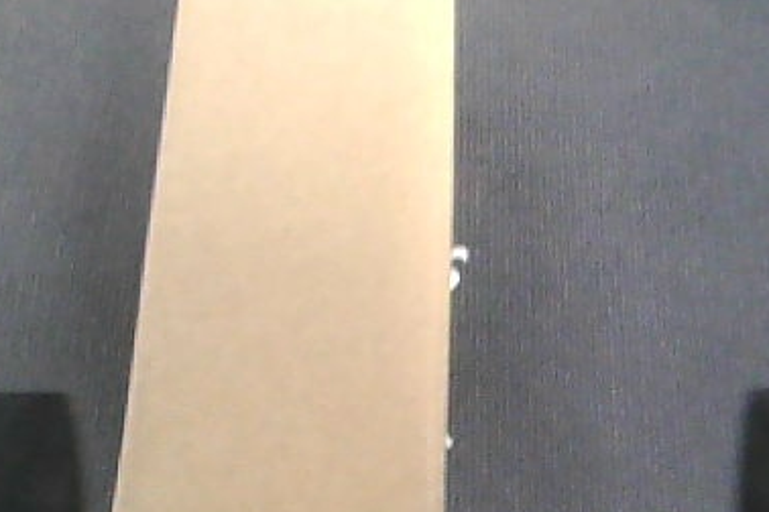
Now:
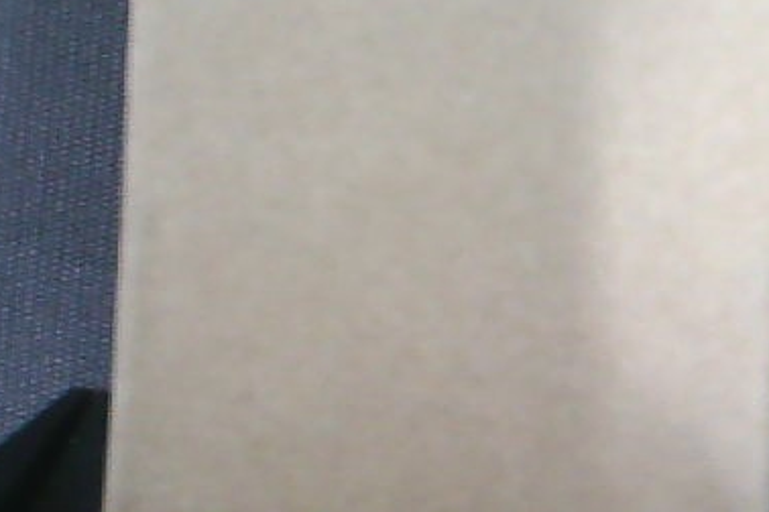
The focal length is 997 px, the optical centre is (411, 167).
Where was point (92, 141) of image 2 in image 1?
[95, 401]
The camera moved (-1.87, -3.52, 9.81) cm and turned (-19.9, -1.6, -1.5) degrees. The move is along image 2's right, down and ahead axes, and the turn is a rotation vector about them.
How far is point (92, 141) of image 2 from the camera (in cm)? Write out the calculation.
Same point in image 1: (95, 401)
Lens distortion: small
Corrected for the turn = (95, 401) rotated by (19.9, 1.6, 1.5) degrees = (130, 42)
Parallax in y = 42 - 141 = -99 px
Pixels from centre = 42 - 167 = -125 px
Depth = (focal length · move down - pixels from centre · move ahead) / parallax = (997 · (-3.52) - (-125) · 9.81) / (-99) = (-3509.44 - (-1226.25)) / (-99) = -2283.19 / (-99) = 23.1 cm
